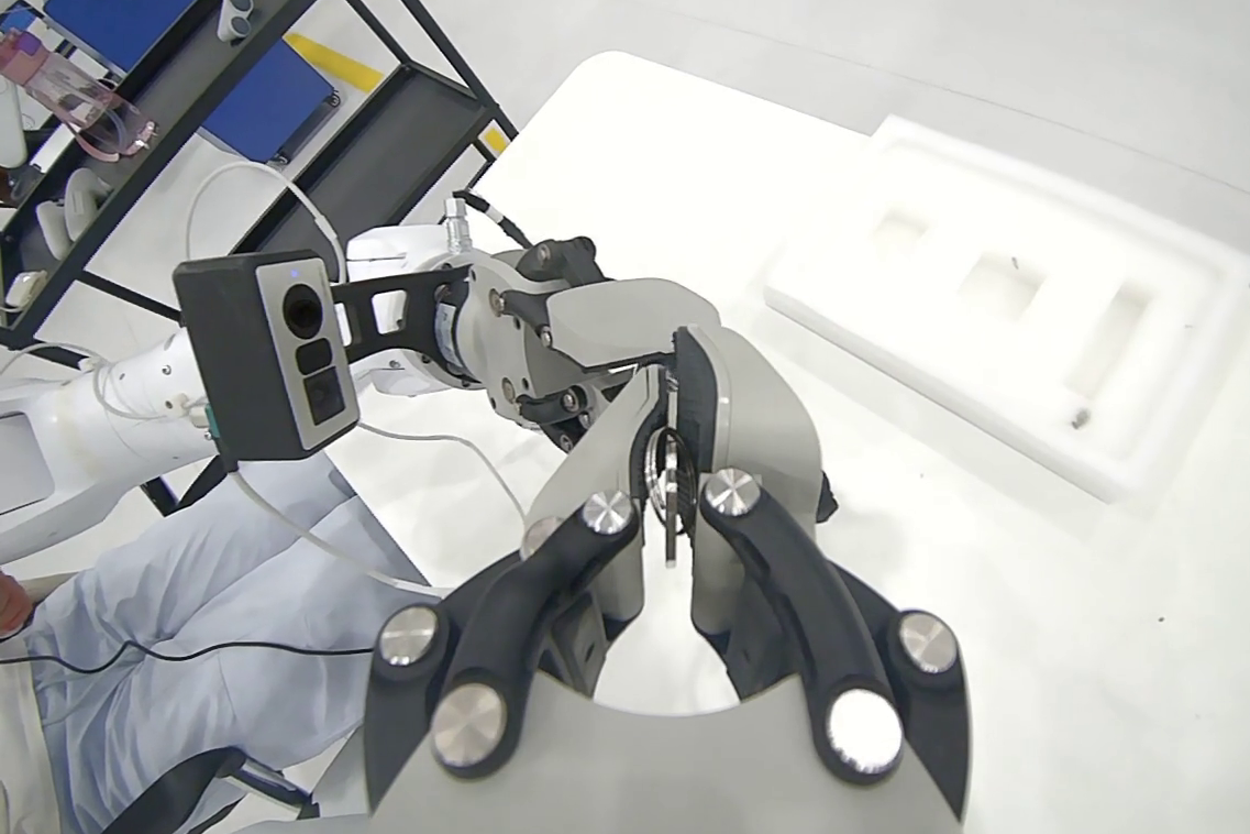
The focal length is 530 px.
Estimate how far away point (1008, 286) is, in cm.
40.5
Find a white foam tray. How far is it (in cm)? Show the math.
Position in the image: (1077, 324)
Edges: (849, 188), (1209, 397)
Apparent size = √((1209 − 849)² + (397 − 188)²) = 416 px
True size ≈ 32.5 cm
Depth = focal length × true size / apparent size = 530 × 32.5 / 416 = 41.4 cm
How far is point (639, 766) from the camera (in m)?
0.055
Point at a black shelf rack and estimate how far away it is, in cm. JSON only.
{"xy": [422, 118], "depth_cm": 108.9}
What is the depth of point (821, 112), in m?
1.291
